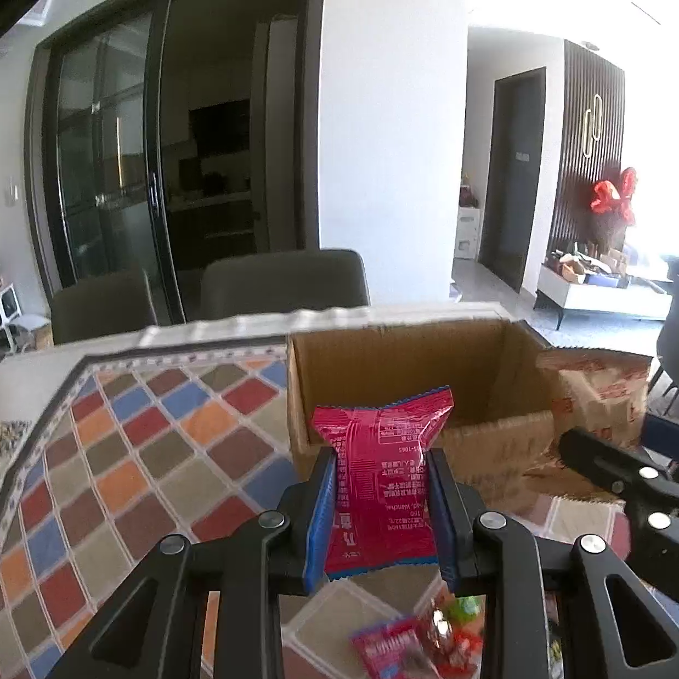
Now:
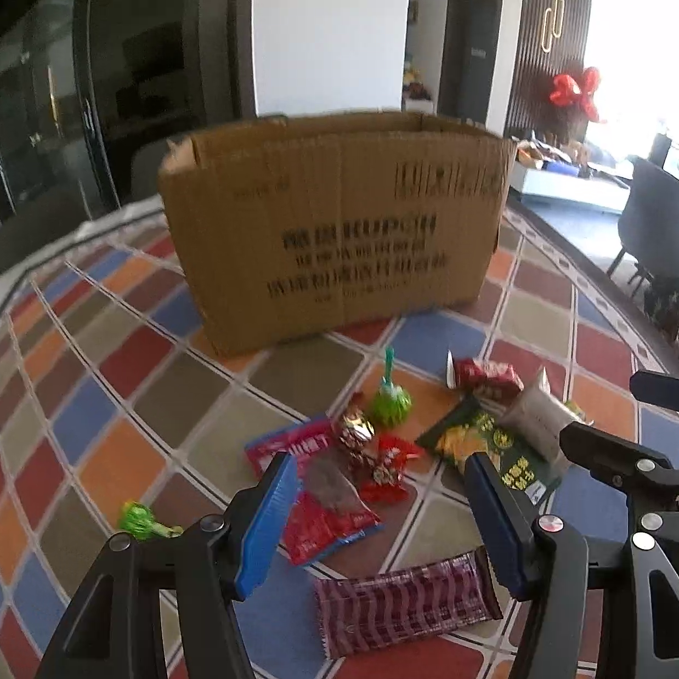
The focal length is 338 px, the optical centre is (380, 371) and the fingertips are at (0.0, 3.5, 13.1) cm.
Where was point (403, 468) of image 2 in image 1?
[471, 652]
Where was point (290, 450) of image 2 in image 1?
[389, 641]
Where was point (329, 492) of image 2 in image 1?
[417, 672]
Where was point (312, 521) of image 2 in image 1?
out of view
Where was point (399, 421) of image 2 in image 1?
[470, 619]
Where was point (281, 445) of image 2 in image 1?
[381, 637]
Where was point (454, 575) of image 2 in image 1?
out of view
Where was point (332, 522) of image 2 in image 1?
out of view
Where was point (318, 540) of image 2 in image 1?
out of view
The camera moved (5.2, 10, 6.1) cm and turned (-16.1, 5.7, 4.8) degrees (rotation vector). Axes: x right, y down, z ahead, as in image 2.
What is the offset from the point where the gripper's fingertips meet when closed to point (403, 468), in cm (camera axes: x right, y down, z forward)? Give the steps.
Same point in image 1: (471, 652)
Lens distortion: too large to triangulate
Depth by eye ≈ 18.8 cm
Right of the camera = (x - centre x) × depth / focal length = (403 - 380) × 18.8 / 338 = 1.3 cm
Down from the camera = (y - centre y) × depth / focal length = (468 - 371) × 18.8 / 338 = 5.4 cm
From the fingertips = (right, down, depth) - fingertips = (1.3, 5.4, 18.8) - (0.0, 3.5, 13.1) = (1.3, 1.9, 5.7) cm
Between the fingers? no
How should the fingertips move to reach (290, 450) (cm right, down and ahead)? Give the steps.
Same point in image 1: (389, 641)
Lens distortion: too large to triangulate
Depth by eye ≈ 18.6 cm
Right of the camera ≈ -5.2 cm
Down from the camera ≈ 4.5 cm
From the fingertips = (right, down, depth) - fingertips = (-5.2, 4.5, 18.6) - (0.0, 3.5, 13.1) = (-5.2, 1.0, 5.5) cm
Between the fingers? no
